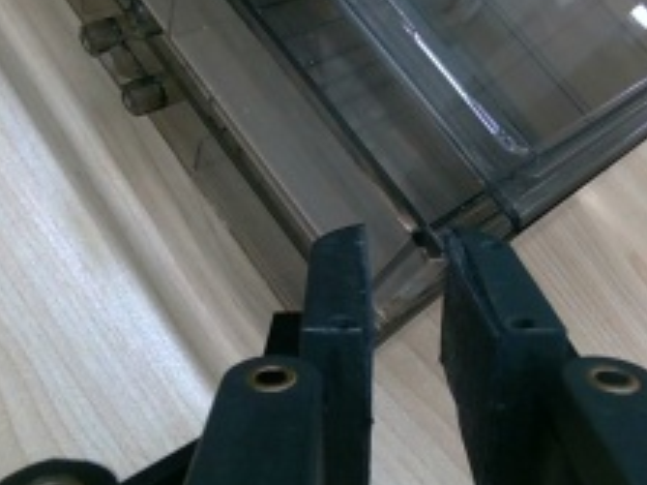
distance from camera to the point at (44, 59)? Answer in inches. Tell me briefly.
The range from the camera to the point at (44, 59) is 8.4 inches.
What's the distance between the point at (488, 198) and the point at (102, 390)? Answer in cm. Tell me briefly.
The distance from the point at (488, 198) to the point at (102, 390) is 12.2 centimetres.
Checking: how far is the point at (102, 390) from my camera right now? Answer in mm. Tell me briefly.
The camera sees the point at (102, 390) at a depth of 176 millimetres.
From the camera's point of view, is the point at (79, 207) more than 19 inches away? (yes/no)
no
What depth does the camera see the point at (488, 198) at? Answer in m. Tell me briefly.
The camera sees the point at (488, 198) at a depth of 0.105 metres.
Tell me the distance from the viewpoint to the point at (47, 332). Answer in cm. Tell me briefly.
The estimated depth of the point at (47, 332) from the camera is 17.8 centimetres.
